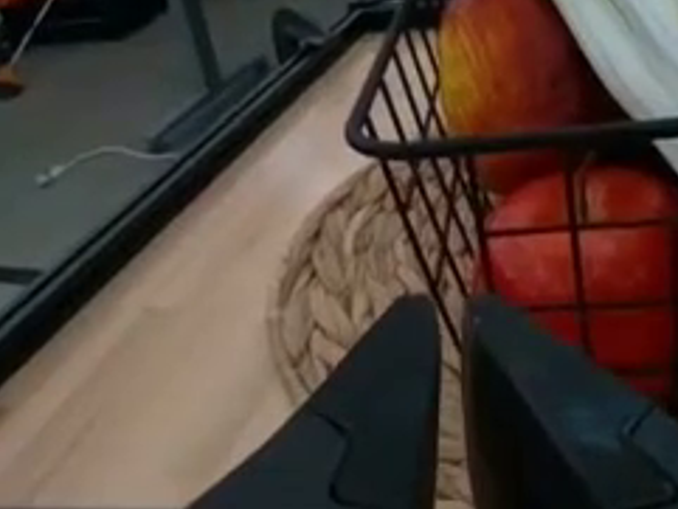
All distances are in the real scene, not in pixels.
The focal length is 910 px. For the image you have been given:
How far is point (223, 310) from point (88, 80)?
3.604 metres

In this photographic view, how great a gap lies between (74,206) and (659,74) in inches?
106.24

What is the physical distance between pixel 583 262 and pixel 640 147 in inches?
1.68

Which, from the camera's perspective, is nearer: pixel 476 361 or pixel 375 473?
pixel 375 473

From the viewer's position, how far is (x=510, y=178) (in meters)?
0.289

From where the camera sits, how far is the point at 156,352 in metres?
0.428

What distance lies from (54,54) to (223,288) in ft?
13.495

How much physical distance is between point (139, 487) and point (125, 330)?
0.116 m

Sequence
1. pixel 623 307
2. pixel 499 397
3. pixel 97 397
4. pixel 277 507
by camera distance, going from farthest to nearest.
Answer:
pixel 97 397 > pixel 623 307 > pixel 499 397 > pixel 277 507

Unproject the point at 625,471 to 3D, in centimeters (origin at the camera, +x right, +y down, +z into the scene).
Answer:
(2.0, 1.5, 6.5)

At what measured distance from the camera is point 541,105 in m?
0.296

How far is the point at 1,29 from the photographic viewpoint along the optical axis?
4.334 meters

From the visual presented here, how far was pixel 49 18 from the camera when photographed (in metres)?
4.306

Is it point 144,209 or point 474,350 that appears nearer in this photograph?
point 474,350

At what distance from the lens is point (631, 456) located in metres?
0.067

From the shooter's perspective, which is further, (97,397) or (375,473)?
(97,397)

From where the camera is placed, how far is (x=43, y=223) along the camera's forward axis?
272.9cm

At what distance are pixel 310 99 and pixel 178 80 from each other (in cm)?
305.4

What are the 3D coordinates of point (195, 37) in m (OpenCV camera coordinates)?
(-0.515, -0.783, 3.260)

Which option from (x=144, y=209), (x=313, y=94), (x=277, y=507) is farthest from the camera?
(x=313, y=94)

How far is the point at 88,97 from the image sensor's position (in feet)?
11.974

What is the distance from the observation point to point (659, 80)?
0.240 meters

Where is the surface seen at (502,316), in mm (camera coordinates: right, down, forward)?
(18, 7, 99)
